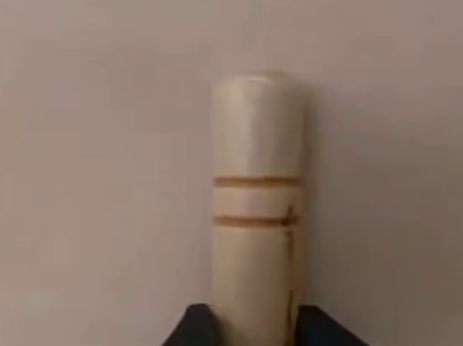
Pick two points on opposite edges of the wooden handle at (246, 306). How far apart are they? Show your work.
Physical span ~ 1.6 cm
Endpoints: (211, 306), (295, 307)
Apparent span = sqrt((295 - 211)**2 + (307 - 306)**2) = 84 px
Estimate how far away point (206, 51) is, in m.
0.11
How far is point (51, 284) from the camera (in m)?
0.12
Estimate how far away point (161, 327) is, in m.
0.12
